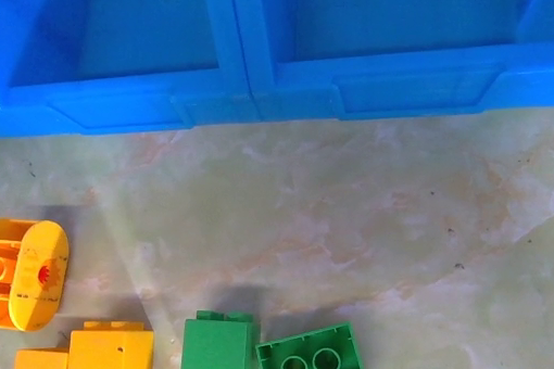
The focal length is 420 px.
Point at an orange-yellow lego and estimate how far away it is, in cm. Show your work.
Position in the image: (108, 356)
Endpoints: (15, 360), (151, 367)
Apparent size = √((151 − 15)² + (367 − 360)²) = 136 px
Real size ≈ 7.1 cm
Distance from the camera = focal length × real size ÷ apparent size = 420 × 7.1 ÷ 136 = 21.9 cm
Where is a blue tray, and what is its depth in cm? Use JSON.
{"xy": [42, 54], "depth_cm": 26.0}
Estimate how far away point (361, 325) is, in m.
0.222
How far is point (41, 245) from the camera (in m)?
0.238
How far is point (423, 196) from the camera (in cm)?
23.1
